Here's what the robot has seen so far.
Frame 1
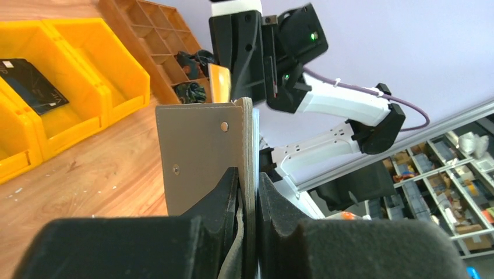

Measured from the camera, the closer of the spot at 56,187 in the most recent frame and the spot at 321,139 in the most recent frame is the spot at 56,187 in the most recent frame.
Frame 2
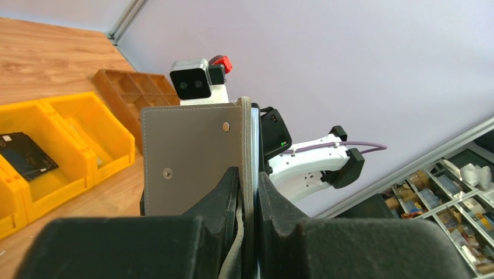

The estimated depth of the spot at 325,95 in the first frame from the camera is 42.0 cm.
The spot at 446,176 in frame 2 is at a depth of 506.1 cm.
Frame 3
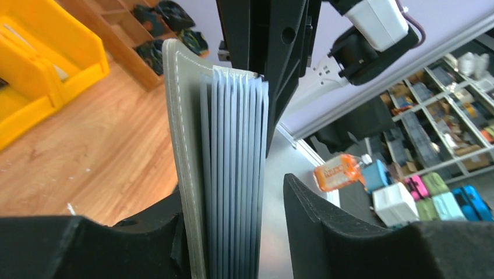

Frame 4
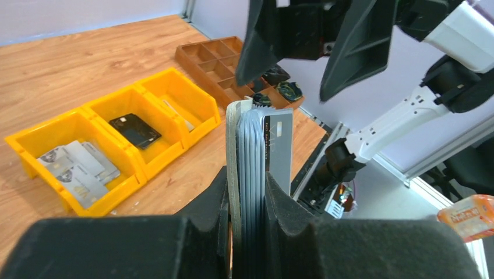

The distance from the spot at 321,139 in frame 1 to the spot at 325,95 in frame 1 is 17.4 cm.
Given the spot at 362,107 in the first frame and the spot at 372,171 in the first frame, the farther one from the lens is the spot at 372,171 in the first frame.
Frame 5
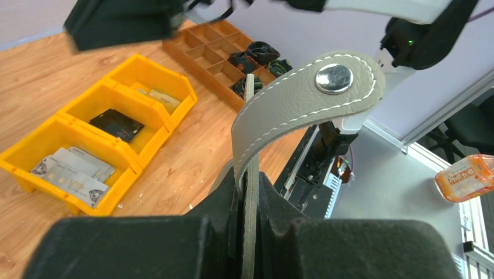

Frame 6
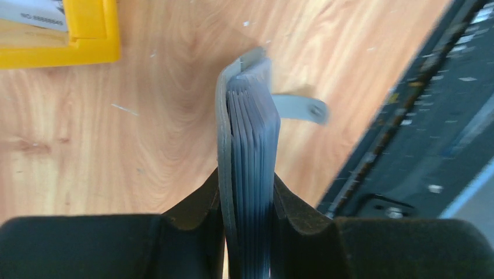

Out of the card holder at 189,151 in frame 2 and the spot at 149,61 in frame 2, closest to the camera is the card holder at 189,151 in frame 2.
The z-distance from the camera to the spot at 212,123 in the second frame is 14.6 cm.
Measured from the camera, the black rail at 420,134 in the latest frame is 24.2 cm away.
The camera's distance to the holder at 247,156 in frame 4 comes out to 9.8 cm.
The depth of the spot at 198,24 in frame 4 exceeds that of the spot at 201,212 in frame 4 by 92.0 cm.
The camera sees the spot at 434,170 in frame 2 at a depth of 525.1 cm.
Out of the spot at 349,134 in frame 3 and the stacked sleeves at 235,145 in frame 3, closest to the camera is the stacked sleeves at 235,145 in frame 3.
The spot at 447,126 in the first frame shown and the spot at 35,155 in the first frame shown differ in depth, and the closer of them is the spot at 35,155 in the first frame shown.
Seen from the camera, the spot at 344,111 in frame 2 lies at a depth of 82.5 cm.
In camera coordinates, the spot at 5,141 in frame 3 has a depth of 31.4 cm.
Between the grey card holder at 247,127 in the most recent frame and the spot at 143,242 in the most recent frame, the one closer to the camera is the spot at 143,242 in the most recent frame.
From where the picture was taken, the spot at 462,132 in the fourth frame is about 71.5 cm away.
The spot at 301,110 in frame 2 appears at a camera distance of 85.9 cm.
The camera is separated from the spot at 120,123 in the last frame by 21.8 cm.
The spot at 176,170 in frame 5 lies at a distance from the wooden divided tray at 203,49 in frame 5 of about 42.0 cm.
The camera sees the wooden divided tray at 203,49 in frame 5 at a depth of 77.9 cm.
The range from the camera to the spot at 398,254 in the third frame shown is 3.6 cm.
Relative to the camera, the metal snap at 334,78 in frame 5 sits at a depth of 6.8 cm.
